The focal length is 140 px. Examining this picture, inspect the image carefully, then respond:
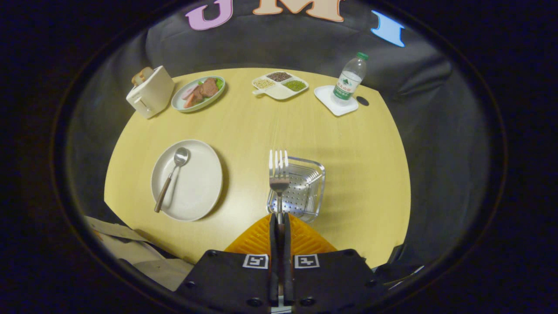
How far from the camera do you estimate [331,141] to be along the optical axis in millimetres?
357

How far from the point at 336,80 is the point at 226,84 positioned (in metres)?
0.447

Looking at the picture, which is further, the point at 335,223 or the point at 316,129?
the point at 316,129

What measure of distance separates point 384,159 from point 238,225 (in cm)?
44.0

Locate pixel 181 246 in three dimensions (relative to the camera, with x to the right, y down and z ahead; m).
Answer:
(-0.259, 0.247, 0.234)

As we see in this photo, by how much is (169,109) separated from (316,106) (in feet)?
1.754

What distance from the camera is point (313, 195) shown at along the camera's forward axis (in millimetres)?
294

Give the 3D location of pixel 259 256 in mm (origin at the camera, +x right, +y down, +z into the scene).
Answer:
(-13, 62, 65)

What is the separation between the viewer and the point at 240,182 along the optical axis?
311mm

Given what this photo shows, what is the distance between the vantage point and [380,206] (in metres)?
0.301

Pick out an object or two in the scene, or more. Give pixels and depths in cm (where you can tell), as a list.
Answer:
- water bottle [350,79]
- fork [279,174]
- white plate [187,179]: 29.3 cm
- wire cutlery holder [301,188]
- divided dish [280,85]: 41.7 cm
- coaster [335,101]: 39.2 cm

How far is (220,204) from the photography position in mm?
288

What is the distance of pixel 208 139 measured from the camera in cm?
34.7

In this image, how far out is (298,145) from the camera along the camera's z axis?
349 millimetres

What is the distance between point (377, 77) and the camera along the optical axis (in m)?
0.410

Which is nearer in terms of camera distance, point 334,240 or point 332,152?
point 334,240

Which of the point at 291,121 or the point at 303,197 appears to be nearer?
the point at 303,197

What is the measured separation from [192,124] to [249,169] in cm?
25.7
